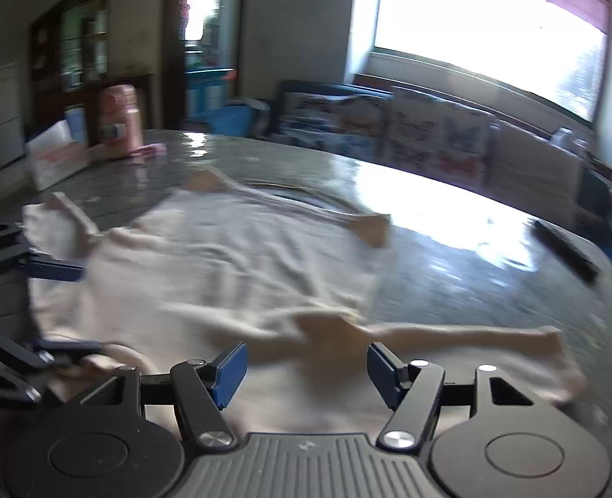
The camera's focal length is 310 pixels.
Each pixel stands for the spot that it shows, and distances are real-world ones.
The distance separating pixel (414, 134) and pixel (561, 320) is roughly 1.53 m.
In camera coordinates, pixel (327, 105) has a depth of 1.70 m.
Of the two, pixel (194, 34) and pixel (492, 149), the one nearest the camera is pixel (492, 149).
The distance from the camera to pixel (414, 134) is 1.58 m.
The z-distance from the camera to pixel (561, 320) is 0.26 m.
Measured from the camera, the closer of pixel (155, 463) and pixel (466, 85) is pixel (155, 463).
